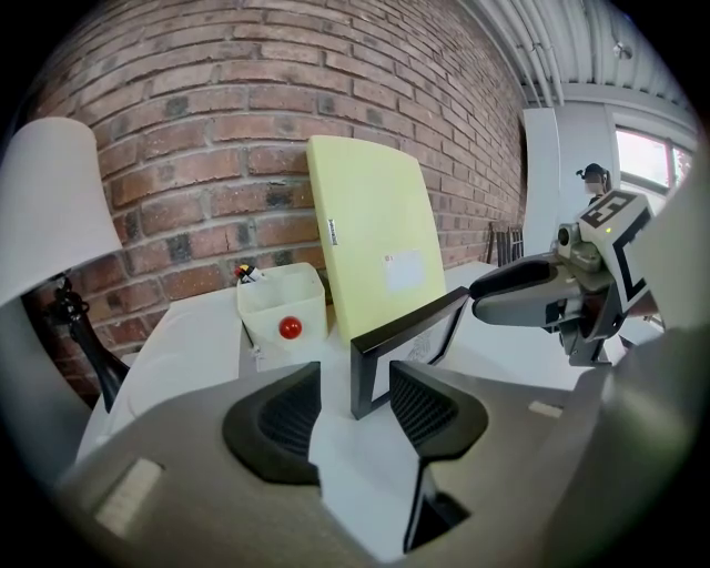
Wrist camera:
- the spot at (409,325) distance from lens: 129 mm.
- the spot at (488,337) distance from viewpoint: 239 mm.
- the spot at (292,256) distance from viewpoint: 290 mm.
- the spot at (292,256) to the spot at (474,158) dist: 732 mm.
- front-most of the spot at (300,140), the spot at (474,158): The spot at (300,140).
